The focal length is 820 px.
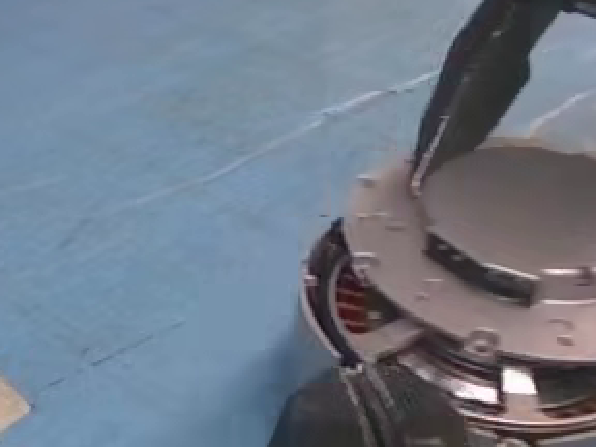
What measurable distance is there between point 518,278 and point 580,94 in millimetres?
217

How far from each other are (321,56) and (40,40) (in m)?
0.128

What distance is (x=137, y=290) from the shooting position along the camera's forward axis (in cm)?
23.3

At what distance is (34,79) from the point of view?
13.49 inches

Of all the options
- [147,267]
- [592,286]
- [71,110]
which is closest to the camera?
[592,286]

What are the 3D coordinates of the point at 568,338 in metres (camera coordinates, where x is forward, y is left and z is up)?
(0.174, -0.057, -0.025)

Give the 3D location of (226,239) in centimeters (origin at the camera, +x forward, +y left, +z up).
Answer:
(25.9, 2.3, -0.5)

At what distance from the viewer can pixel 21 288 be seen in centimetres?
22.9

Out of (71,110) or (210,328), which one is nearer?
(210,328)

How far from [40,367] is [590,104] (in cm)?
26.5

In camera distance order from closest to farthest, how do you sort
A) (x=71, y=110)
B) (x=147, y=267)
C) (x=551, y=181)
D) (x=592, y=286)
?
(x=592, y=286), (x=551, y=181), (x=147, y=267), (x=71, y=110)

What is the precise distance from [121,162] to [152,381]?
109 mm

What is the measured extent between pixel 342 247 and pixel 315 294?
0.016m

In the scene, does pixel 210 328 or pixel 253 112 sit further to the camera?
pixel 253 112

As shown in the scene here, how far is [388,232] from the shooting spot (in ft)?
0.664

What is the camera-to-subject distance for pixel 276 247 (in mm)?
258

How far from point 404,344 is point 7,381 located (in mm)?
100

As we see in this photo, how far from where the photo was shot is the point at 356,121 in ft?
1.101

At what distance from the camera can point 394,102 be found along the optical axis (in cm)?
35.4

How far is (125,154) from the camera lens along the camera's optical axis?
0.297 m

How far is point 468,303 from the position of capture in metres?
0.182

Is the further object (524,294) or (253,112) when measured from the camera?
(253,112)

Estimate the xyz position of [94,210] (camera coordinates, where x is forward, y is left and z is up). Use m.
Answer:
(0.264, 0.066, 0.004)
